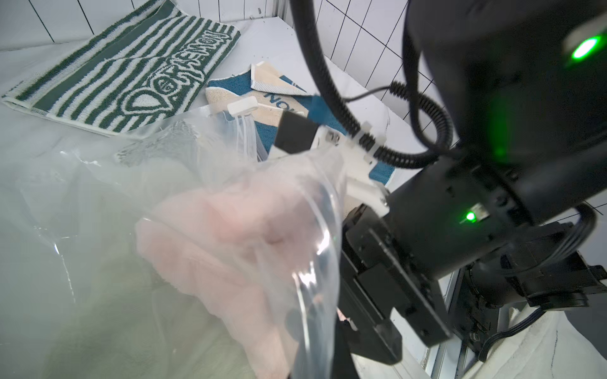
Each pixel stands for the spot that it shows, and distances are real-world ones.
Prompt: What distance separates the point at [222, 61] from the point at [117, 66]? Tell me briefly.
Response: I get 6.8 in.

Prompt: Depth reading at the point at [506, 340]? Tell me briefly.
Response: The point at [506, 340] sits about 12.0 in away.

Prompt: How far back from the point at [117, 66] is the point at [222, 61] along the optical axis? Tell me briefly.
Response: That's about 4.4 in.

Prompt: From the camera's point of view, how much farther is the point at [278, 92] than the point at [133, 135]? Tell me briefly.
Response: The point at [278, 92] sits 5.9 in further back.

Prompt: Determine whether the point at [471, 321] is positioned at a distance of less than 17 in from the camera.
Response: yes

Prompt: How much distance separates the camera from the point at [154, 111]? Tell me briefly.
Response: Roughly 11.8 in.

Prompt: Taking depth into account, what's the distance between the point at [154, 111] and the point at [278, 92]? Tell me briefly.
Response: My estimate is 8.4 in.

